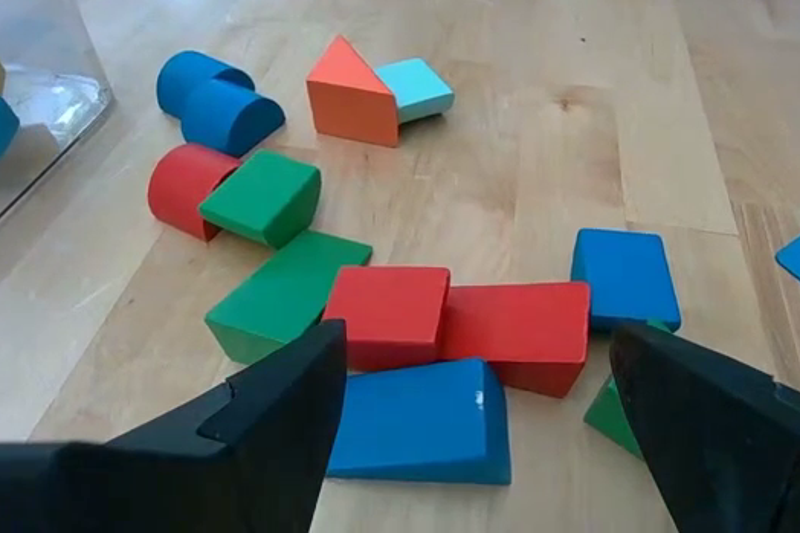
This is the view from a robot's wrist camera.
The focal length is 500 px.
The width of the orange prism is 4.5 centimeters.
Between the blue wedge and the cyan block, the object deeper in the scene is the cyan block.
